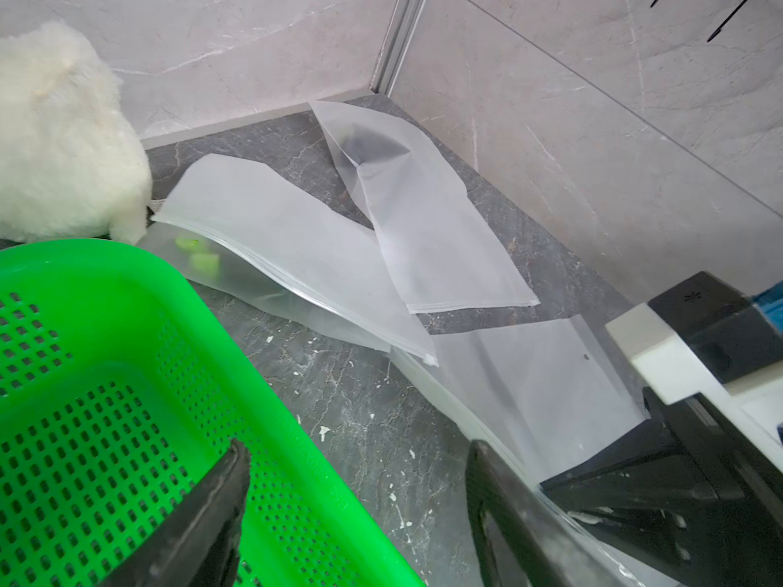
> Tell me how much farther the gripper must advance to line up with the green basket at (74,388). Tell me briefly.
Approximately 11.4 cm.
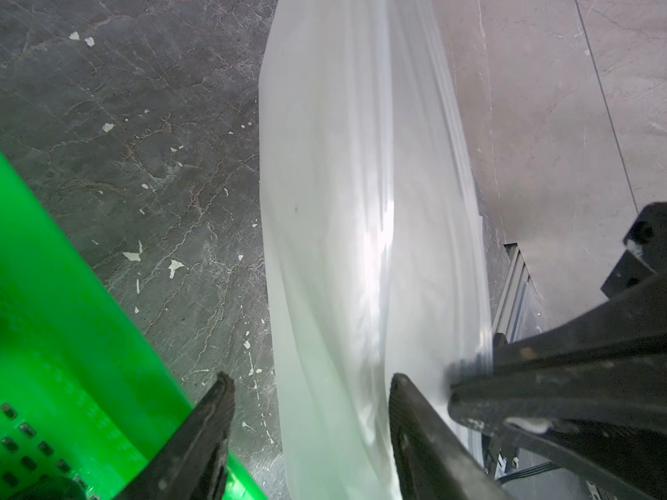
> Tell me how much farther the gripper must advance to line up with the green basket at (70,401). Tell me briefly.
Approximately 2.3 cm.
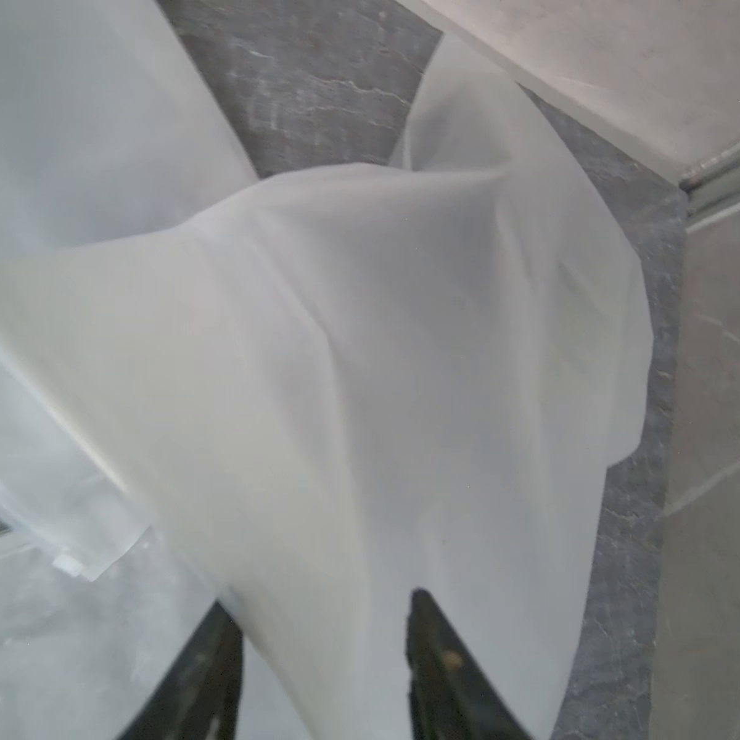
> Tell me how much farther the gripper must advance to line up with the frosted bag at (74,124). Tell me briefly.
Approximately 11.7 cm.
